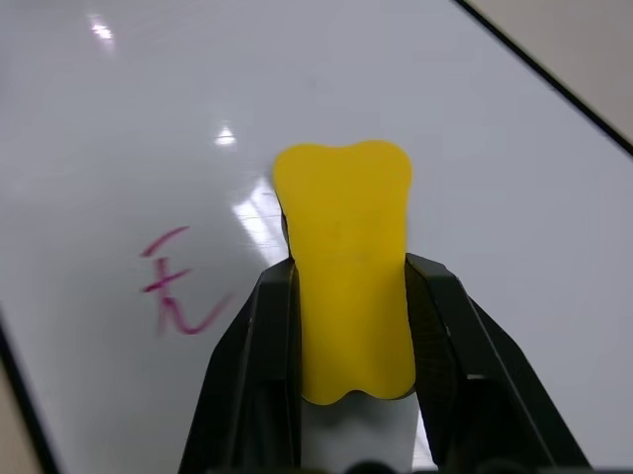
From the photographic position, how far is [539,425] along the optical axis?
0.186 feet

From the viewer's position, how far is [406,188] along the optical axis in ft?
0.333

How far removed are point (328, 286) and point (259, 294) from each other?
0.022 metres

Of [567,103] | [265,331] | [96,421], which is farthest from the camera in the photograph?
[567,103]

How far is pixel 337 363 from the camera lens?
90 mm

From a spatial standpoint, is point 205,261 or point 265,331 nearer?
point 265,331

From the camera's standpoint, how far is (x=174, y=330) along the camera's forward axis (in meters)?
0.108

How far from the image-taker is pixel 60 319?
0.108 meters

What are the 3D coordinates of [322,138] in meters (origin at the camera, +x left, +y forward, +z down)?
(-0.004, 0.129, -0.032)

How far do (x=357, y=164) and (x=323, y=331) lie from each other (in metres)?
0.044

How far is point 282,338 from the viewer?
6.8 centimetres

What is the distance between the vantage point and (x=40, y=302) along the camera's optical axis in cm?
11.0

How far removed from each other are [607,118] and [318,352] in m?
0.138

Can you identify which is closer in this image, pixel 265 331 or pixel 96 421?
pixel 265 331

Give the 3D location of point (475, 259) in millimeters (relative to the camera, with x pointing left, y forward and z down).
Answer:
(-48, 115, 7)

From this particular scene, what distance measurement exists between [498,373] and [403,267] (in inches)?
1.47

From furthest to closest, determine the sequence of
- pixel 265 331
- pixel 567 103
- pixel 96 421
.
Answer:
pixel 567 103
pixel 96 421
pixel 265 331

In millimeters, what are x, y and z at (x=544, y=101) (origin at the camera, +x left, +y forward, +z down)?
(-82, 136, -48)

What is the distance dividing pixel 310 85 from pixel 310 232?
0.206 ft

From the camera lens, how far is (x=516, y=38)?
15.3 cm

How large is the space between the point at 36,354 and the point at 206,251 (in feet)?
0.174

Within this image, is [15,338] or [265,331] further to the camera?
[15,338]

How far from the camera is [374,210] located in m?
0.100
